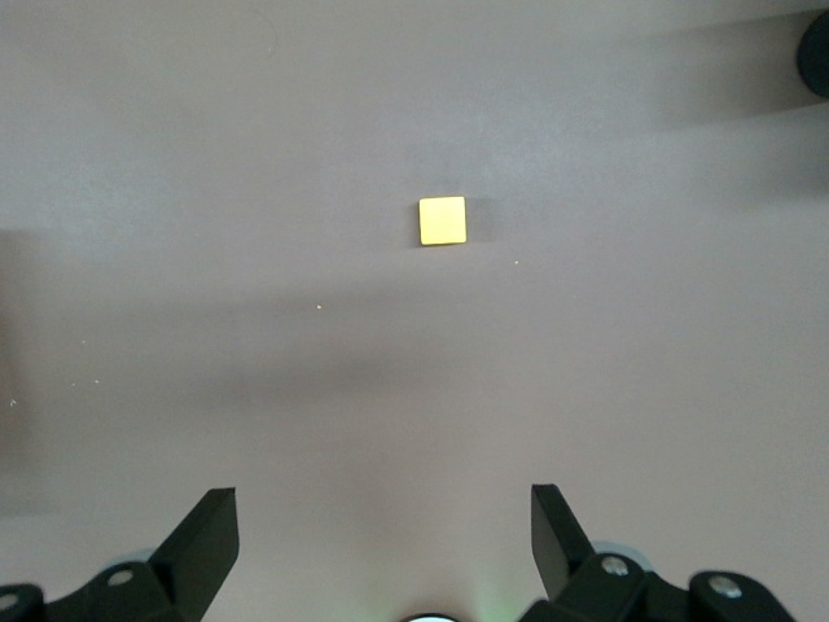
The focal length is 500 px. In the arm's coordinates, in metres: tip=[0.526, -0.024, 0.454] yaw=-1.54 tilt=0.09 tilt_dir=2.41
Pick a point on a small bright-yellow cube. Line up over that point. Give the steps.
Small bright-yellow cube: at (442, 214)
Going straight down, the gripper lands at: (428, 294)
Gap right in the picture ≈ 0.017 m
Gap up in the picture ≈ 0.095 m
Picture right, in the arm's axes = (cos(yaw), sin(yaw)) = (cos(-1.54), sin(-1.54)) = (0.031, -1.000)
Picture up, in the arm's axes = (-sin(yaw), cos(yaw)) = (1.000, 0.031)
Move = gap right * picture right + gap up * picture up = 0.017 * (0.031, -1.000) + 0.095 * (1.000, 0.031) = (0.096, -0.014) m
New position = tip + move = (0.526, -0.024) + (0.096, -0.014) = (0.622, -0.038) m
Length of the move = sqrt(0.096^2 + (-0.014)^2) = 0.097 m
Lined up before moving (within 0.02 m)? 0.097 >= 0.02, so no
